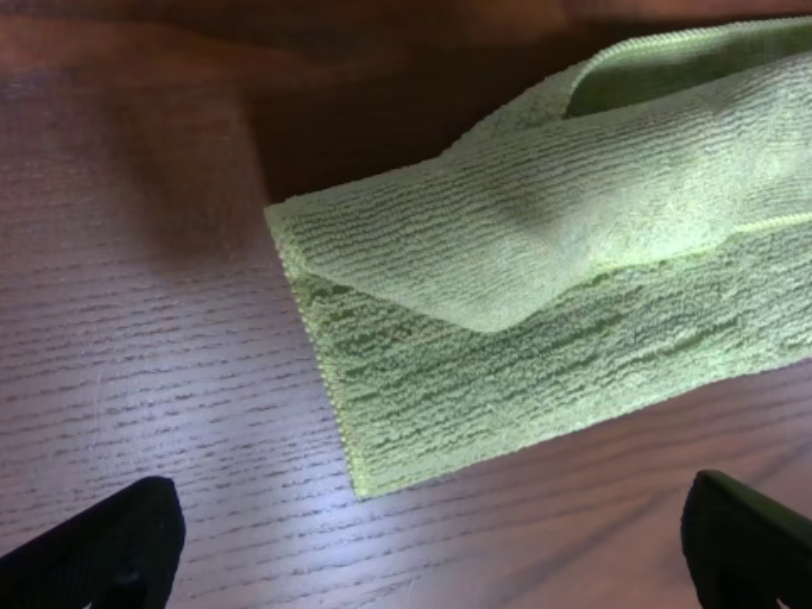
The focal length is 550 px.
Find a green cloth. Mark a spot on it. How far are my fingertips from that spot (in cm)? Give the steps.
Where the fingertips would meet: pixel (416, 500), depth ≈ 9.5 cm
Green cloth: pixel (679, 227), depth ≈ 17.4 cm
Ahead = object depth − fingertip depth = 17.4 − 9.5 = 7.9 cm
Right of the fingertips ≈ 8.3 cm
Down from the fingertips ≈ -5.9 cm
Distance = √(ahead² + right² + down²) = √(7.9² + 8.3² + (-5.9)²) = 12.9 cm
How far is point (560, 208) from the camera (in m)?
0.15
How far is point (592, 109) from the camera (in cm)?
17.4
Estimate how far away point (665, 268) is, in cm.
19.3
